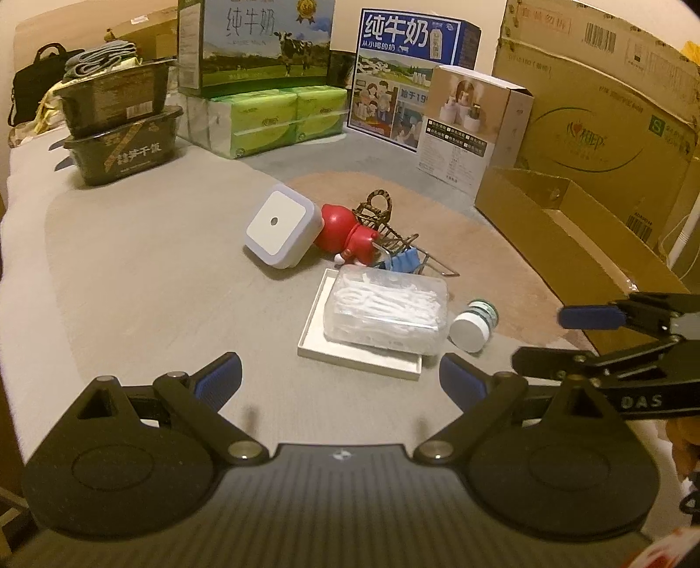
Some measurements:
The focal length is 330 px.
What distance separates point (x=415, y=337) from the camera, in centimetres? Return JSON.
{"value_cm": 21.0}

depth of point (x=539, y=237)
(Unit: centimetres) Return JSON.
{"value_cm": 31.6}

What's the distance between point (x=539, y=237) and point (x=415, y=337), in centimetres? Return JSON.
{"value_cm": 22.0}

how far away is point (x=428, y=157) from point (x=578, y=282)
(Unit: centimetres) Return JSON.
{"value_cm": 31.4}

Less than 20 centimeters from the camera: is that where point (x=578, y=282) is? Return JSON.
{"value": false}

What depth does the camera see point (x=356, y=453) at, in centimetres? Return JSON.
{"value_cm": 5.9}

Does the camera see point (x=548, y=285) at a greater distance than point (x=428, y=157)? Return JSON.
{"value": false}

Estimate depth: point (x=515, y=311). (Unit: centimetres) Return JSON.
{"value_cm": 27.7}

